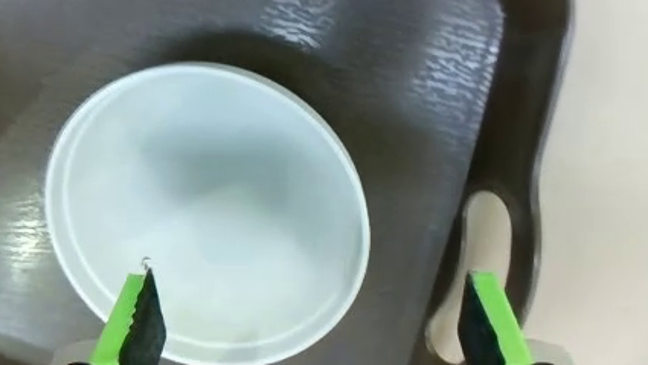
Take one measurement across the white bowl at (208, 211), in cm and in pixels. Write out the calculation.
Physical size: about 11.5 cm
Edges: (66, 125), (352, 300)
Size in pixels = sqrt((352 - 66)^2 + (300 - 125)^2) = 335 px
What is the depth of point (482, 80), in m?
0.212
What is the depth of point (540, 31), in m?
0.190
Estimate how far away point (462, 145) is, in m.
0.222
